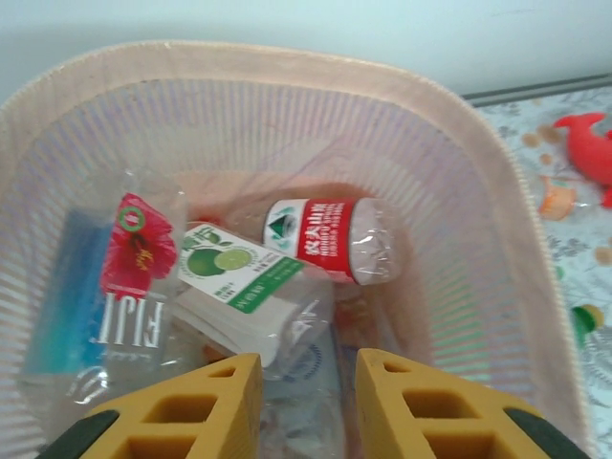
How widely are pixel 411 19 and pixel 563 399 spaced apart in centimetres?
47.1

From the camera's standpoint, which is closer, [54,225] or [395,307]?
[54,225]

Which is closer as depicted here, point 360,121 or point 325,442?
point 325,442

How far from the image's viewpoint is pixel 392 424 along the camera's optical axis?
0.194 feet

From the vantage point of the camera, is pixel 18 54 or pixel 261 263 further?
pixel 18 54

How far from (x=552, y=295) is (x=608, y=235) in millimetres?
510

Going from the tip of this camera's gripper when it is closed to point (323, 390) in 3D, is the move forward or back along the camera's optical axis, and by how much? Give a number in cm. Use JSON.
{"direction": "forward", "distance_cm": 11.5}

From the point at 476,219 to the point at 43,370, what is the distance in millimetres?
228

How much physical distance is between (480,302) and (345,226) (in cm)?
9.1

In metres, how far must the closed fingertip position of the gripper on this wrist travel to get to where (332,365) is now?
0.14

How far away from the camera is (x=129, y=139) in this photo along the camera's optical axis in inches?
8.67

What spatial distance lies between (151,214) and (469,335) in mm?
186

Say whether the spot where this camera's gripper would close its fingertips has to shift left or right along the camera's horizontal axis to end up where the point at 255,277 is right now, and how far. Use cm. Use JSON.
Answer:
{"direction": "left", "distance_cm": 2.9}

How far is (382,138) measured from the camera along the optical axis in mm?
235

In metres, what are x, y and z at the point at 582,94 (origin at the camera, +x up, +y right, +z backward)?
(0.238, 0.494, -0.656)

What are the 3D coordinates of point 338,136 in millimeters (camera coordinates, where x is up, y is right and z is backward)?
(60, 23, -242)

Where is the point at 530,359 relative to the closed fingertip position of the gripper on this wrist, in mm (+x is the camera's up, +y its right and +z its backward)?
(-22, 99, -71)

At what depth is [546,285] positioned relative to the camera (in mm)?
161

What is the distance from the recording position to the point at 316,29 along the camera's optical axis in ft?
1.47

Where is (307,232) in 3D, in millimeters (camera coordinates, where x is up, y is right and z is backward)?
(-2, 4, -255)

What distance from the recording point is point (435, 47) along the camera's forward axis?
0.53 meters

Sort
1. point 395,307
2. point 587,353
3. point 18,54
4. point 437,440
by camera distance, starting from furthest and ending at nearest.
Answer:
1. point 587,353
2. point 18,54
3. point 395,307
4. point 437,440

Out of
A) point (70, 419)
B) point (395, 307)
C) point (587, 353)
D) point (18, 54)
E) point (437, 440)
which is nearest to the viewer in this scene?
point (437, 440)

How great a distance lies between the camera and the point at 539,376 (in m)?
0.16

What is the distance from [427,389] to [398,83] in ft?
0.58

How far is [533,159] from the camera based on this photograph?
0.58 m

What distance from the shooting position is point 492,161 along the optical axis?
19.1 cm
